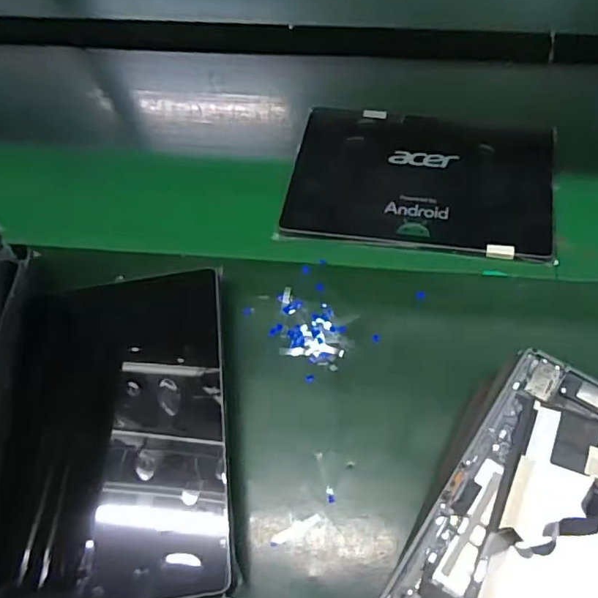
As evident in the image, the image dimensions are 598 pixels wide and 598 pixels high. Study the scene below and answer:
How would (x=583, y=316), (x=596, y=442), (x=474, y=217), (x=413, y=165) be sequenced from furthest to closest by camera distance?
(x=413, y=165)
(x=474, y=217)
(x=583, y=316)
(x=596, y=442)

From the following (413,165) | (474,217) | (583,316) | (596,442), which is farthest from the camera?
(413,165)

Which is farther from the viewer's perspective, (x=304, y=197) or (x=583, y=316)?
(x=304, y=197)

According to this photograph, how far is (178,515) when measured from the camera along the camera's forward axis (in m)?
0.760

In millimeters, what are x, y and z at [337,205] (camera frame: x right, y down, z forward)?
(42, -87, 512)

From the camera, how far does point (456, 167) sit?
0.516m

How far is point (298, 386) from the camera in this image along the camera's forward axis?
0.429 metres

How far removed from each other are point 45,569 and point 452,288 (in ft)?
1.390

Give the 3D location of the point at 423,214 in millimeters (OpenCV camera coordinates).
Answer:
(122, -78, 491)

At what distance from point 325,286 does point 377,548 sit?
0.223 m

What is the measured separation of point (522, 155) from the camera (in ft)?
1.662

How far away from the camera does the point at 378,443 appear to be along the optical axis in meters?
0.399

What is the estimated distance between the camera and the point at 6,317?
1.464 feet

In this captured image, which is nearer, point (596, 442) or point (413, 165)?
point (596, 442)

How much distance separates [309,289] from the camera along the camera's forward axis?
47.2 centimetres

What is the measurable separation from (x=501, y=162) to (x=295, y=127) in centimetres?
22.3

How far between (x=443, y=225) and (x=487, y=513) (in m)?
0.266

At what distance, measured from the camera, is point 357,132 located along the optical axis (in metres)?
0.552

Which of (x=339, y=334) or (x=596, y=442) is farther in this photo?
(x=339, y=334)

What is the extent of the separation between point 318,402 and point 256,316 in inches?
3.84

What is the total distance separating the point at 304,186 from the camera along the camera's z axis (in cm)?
52.8

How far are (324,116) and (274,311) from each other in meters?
0.228

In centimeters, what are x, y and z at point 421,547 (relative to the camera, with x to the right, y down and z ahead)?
(8.0, 15.9, 31.3)
